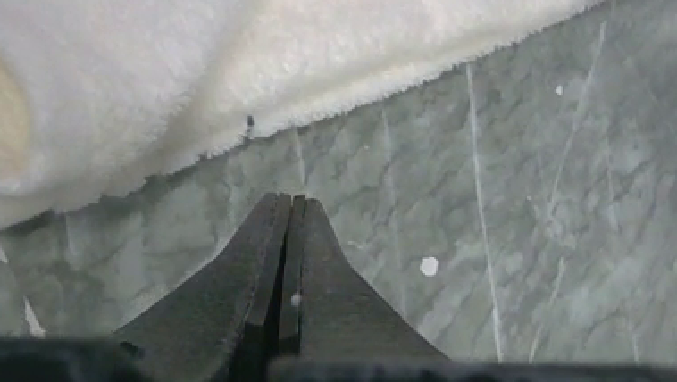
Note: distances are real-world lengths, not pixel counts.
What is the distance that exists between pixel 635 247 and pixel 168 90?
0.752 ft

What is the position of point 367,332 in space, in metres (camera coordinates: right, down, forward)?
(0.003, 0.015, 0.084)

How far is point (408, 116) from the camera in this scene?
10.22 inches

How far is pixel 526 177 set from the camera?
0.949 feet

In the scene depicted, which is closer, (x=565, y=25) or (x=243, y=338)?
(x=243, y=338)

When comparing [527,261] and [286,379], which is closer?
[286,379]

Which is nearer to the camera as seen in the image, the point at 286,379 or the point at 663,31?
the point at 286,379

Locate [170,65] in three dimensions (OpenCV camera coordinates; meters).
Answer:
(-0.036, -0.027, 0.164)

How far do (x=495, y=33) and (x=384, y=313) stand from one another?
0.191 meters

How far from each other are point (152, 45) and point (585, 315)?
0.207m

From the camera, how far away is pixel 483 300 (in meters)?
0.271

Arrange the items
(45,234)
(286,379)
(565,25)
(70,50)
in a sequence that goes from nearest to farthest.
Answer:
(286,379)
(70,50)
(45,234)
(565,25)

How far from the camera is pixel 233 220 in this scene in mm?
219

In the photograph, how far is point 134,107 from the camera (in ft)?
0.515

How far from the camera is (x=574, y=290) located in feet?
0.981

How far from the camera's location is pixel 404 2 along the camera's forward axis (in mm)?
235

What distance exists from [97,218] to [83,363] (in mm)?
170

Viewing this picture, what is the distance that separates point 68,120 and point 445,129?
0.150m

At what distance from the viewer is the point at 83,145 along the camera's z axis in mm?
149

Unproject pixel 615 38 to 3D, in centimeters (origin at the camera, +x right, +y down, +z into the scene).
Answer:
(11.9, -6.6, 33.0)

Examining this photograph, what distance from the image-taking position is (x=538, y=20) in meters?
0.276

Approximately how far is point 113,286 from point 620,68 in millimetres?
235

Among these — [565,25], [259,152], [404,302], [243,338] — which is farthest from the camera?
[565,25]
